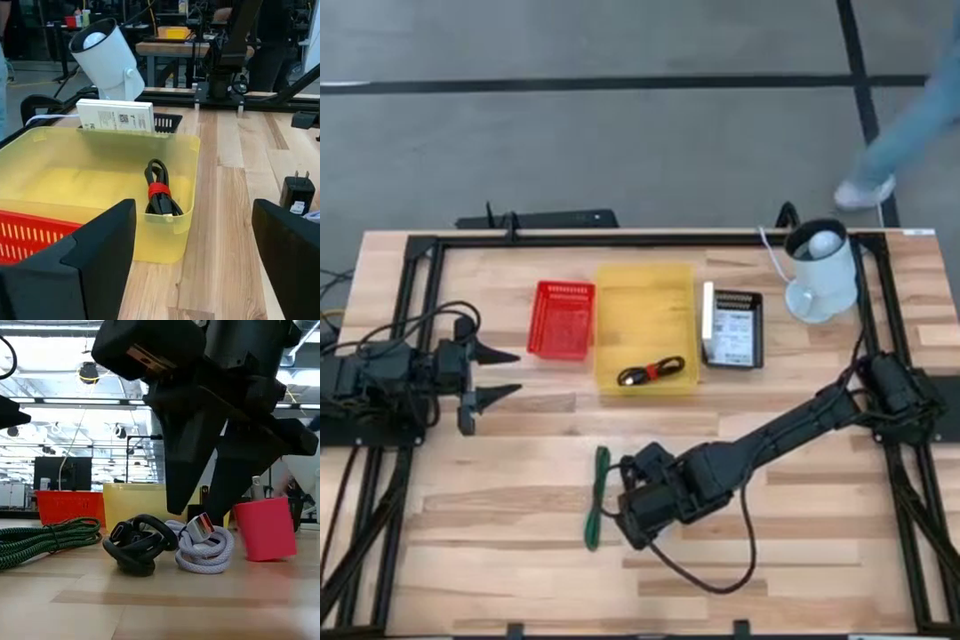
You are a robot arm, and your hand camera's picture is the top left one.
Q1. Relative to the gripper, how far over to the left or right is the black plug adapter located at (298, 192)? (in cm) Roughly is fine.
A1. right: 14

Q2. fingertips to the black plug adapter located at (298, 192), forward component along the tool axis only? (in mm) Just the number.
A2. 220

